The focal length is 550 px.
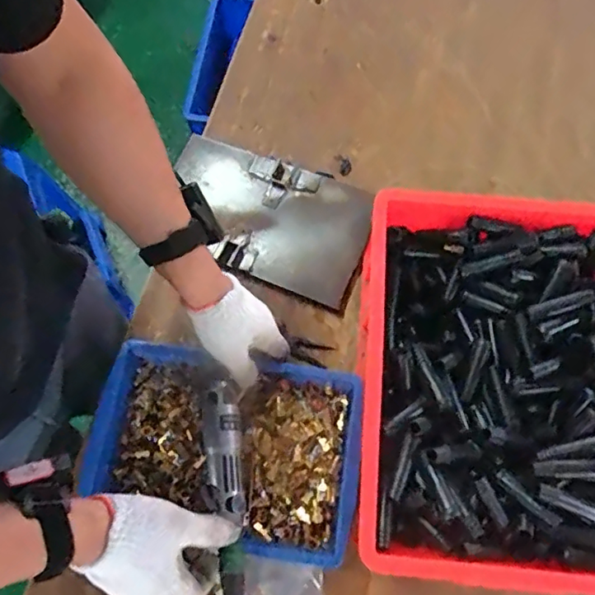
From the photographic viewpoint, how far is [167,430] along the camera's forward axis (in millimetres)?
649

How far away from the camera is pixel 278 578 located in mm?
605

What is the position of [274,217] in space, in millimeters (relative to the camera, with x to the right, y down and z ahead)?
(-33, -113, 776)

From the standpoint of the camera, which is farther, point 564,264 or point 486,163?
point 486,163

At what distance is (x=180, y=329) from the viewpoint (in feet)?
2.435

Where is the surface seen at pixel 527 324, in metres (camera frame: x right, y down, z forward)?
(0.258, 0.030, 0.614)

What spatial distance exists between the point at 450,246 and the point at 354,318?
0.159m

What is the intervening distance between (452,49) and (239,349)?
2.103ft

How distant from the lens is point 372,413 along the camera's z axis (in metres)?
0.568

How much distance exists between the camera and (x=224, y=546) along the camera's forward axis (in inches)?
21.14

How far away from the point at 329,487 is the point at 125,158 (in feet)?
1.309

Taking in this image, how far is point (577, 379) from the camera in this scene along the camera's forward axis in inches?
23.37

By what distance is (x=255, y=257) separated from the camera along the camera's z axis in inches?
29.61

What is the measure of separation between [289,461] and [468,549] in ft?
0.659

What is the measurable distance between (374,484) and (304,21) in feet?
2.463

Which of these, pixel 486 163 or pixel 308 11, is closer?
pixel 486 163

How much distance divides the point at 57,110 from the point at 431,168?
1.730 feet

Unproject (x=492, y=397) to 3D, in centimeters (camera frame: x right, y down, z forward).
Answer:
(22.0, 11.3, 61.5)

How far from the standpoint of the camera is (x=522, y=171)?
0.833 meters

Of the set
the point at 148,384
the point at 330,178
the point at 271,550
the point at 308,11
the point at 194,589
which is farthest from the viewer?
the point at 308,11

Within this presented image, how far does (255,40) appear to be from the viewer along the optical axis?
2.958 ft

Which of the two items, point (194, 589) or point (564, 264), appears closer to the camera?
point (194, 589)

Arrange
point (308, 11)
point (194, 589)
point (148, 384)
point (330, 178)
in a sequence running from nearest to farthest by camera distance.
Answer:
point (194, 589) < point (148, 384) < point (330, 178) < point (308, 11)
